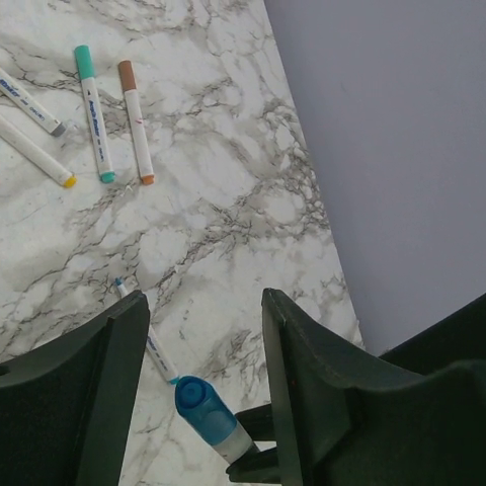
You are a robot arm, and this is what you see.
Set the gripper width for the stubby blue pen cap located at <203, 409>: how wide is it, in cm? 1.2 cm.
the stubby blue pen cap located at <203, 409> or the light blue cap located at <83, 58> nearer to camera The stubby blue pen cap.
